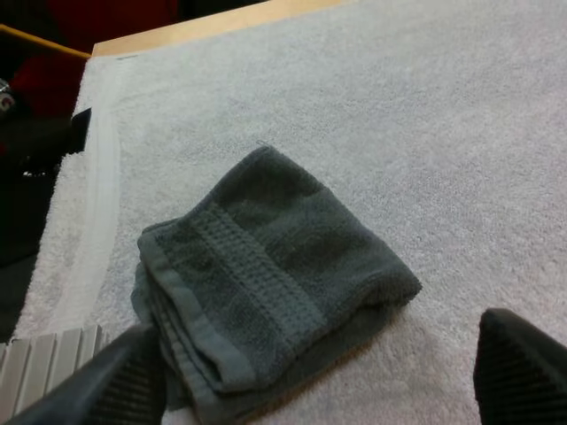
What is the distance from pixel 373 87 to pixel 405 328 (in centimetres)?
25.7

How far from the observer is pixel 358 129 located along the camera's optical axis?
18.62 inches

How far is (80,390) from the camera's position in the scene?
0.247ft

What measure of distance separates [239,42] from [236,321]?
395mm

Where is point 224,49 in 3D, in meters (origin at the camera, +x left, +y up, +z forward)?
(0.079, 0.193, 0.603)

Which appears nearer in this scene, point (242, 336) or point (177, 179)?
point (242, 336)

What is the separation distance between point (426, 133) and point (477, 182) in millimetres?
70

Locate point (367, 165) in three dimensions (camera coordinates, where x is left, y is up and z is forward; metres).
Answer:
(-0.059, 0.047, 0.442)

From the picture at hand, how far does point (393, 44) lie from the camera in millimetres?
546

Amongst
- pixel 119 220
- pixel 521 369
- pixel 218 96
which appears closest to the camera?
pixel 521 369

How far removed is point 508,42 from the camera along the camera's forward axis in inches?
20.08

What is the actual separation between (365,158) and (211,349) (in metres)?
0.22

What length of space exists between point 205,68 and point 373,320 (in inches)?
15.12

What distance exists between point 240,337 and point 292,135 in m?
0.24

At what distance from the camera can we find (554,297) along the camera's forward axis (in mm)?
335

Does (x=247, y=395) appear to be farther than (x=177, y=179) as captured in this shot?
No

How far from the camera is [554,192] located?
1.270ft

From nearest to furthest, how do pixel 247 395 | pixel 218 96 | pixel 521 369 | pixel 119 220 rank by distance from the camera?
1. pixel 521 369
2. pixel 247 395
3. pixel 119 220
4. pixel 218 96

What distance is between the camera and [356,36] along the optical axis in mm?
567

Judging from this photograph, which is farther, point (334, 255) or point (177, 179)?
point (177, 179)

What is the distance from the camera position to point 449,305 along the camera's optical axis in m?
0.34

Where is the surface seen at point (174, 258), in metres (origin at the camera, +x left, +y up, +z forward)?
(0.076, -0.023, 0.343)

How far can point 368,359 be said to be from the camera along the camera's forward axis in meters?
0.33
